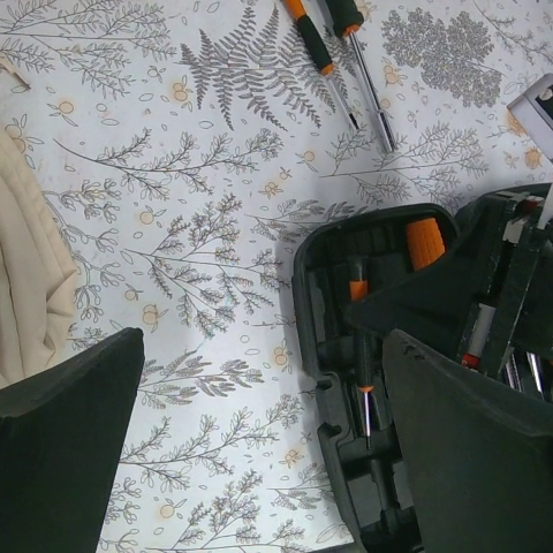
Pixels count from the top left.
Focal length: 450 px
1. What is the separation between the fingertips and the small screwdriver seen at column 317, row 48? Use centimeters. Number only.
28.5
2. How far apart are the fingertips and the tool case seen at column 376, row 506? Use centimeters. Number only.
24.1
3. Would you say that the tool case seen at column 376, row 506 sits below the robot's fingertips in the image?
yes
